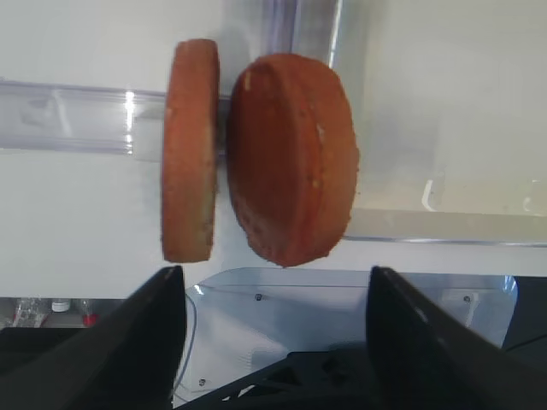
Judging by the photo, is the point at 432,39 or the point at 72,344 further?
the point at 432,39

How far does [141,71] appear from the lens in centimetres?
22.0

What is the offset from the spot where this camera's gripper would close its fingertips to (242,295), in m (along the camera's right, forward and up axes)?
(-0.042, 0.418, -0.112)

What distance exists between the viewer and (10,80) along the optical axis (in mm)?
214

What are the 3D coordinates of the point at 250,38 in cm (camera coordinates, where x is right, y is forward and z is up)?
(-1.2, 22.2, 7.8)

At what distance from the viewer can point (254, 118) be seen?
7.47 inches

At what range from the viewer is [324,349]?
1.891 ft

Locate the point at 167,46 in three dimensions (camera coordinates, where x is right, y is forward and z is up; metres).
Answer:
(-0.055, 0.218, 0.072)

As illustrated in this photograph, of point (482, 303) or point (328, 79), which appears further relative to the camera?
point (482, 303)

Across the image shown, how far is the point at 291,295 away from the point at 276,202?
39.0 cm

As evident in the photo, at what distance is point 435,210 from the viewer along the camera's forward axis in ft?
0.882

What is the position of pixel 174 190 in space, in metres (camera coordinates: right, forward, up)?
(-0.033, 0.140, -0.001)

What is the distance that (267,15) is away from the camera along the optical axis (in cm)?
21.9

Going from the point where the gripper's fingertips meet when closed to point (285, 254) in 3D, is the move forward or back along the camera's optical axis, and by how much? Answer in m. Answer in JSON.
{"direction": "forward", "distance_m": 0.061}

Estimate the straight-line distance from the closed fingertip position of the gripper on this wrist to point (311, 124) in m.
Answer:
0.060

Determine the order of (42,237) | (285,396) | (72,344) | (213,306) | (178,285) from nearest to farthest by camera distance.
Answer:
(72,344)
(178,285)
(42,237)
(285,396)
(213,306)

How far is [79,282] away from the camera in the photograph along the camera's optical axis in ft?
0.843

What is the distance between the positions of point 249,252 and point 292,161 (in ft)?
0.380

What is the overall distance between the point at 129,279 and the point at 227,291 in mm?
287

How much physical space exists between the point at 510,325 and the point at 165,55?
1.980ft

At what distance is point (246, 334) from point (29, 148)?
1.342 ft

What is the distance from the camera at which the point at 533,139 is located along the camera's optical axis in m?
0.259

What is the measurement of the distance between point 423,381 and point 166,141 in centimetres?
10.0

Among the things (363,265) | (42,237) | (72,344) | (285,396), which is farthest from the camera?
(285,396)

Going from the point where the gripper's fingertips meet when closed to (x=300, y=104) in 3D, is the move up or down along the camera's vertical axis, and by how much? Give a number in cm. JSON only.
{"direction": "up", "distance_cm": 5.9}

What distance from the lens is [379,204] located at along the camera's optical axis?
0.263 m

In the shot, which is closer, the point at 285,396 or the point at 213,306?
the point at 285,396
